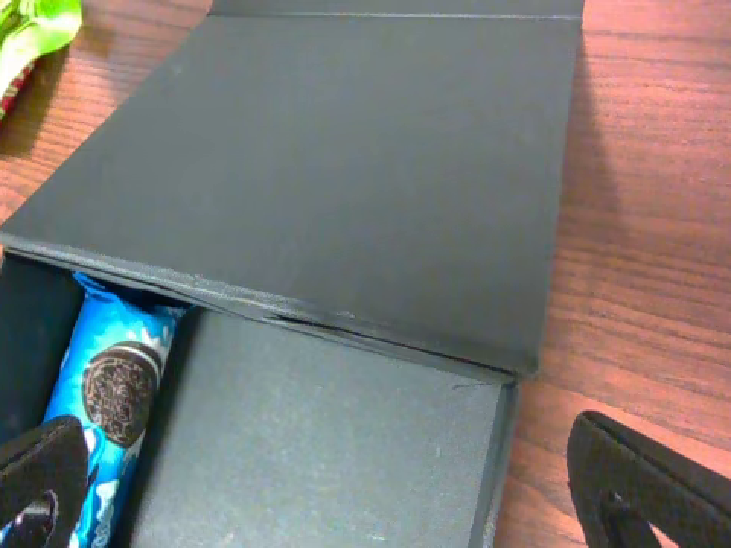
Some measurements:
Prompt: Ignoring left-right and up-down, how far ahead of the fingers along the approach axis is the green packet?
Response: ~270 mm

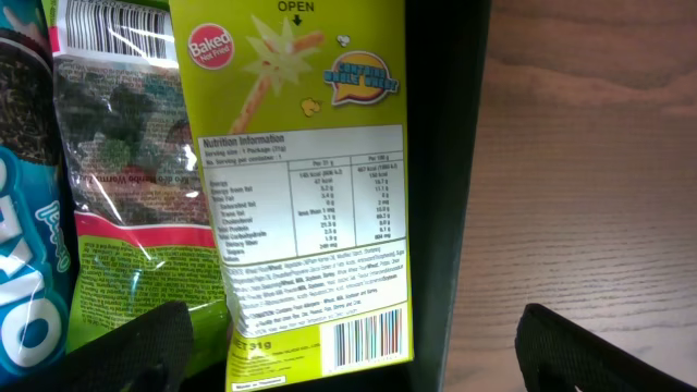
Prompt: Ignoring left-right and up-down, how far ahead of the fingers along the approach axis is the green packet located at x=294, y=69?
Response: ~55 mm

